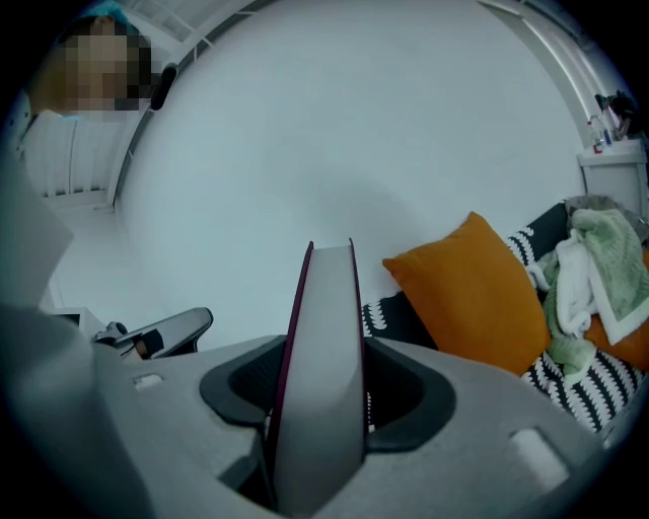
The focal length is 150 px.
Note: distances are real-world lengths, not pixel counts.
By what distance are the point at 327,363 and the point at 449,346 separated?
363 mm

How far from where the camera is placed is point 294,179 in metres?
0.503

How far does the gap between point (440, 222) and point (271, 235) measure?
0.616 metres

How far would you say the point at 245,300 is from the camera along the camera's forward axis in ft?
2.245

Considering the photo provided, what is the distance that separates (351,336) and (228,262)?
2.401 ft

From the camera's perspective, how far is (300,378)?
0.085 m

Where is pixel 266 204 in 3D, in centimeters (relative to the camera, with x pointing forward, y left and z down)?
(55.0, 22.8, -21.7)

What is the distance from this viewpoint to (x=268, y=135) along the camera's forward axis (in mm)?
474

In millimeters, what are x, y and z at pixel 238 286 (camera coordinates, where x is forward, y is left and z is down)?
(674, 416, 125)

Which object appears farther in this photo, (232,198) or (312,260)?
(232,198)

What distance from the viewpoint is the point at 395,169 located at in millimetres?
425

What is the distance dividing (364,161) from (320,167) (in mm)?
147

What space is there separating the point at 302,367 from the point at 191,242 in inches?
37.91

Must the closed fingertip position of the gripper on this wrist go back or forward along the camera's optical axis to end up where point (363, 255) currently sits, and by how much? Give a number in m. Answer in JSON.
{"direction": "forward", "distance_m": 0.416}

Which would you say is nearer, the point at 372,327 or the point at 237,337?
the point at 372,327

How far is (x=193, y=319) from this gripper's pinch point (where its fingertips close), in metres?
0.124

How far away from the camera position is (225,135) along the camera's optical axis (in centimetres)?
50.1

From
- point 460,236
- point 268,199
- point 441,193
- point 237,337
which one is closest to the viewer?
point 460,236

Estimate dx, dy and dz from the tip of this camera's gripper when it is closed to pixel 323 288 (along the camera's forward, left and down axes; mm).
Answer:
(18, -6, -30)

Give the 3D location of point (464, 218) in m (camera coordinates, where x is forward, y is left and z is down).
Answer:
(0.407, -0.478, -0.144)

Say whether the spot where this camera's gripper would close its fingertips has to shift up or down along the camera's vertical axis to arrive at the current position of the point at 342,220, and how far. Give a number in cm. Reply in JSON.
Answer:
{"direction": "up", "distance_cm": 18.9}

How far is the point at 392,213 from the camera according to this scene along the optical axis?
0.465 meters

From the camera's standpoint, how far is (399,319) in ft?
1.553

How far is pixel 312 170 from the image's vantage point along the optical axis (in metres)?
0.482

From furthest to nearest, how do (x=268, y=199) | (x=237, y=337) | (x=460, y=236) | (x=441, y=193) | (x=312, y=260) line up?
(x=237, y=337) → (x=268, y=199) → (x=441, y=193) → (x=460, y=236) → (x=312, y=260)

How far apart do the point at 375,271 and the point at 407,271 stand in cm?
15.2

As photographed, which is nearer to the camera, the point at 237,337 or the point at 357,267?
the point at 357,267
